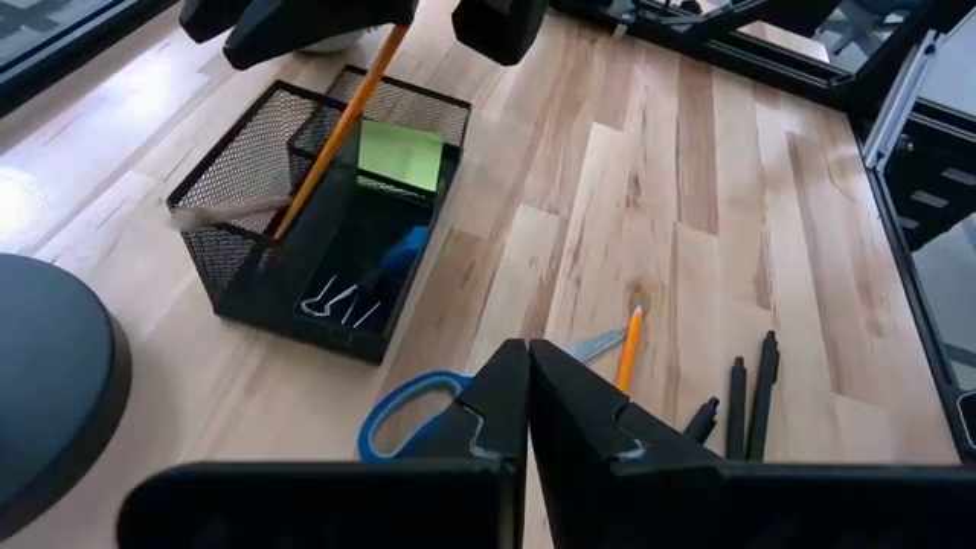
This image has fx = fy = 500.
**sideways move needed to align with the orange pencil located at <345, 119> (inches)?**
3.4 to the left

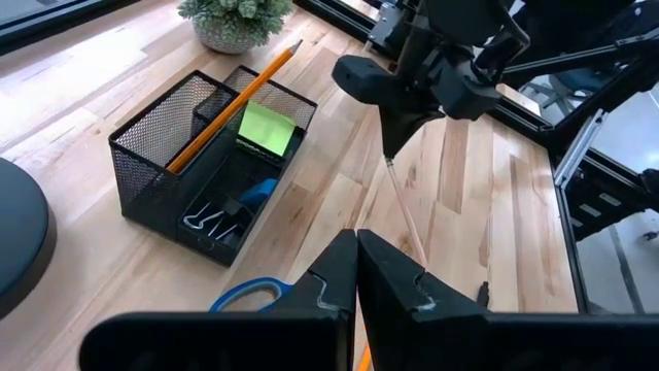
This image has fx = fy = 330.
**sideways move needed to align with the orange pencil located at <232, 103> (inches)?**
3.6 to the left

